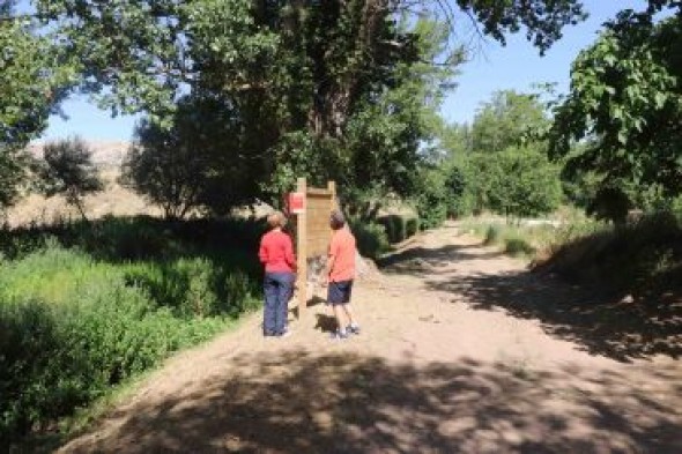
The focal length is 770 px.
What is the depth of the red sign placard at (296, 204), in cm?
1188.3
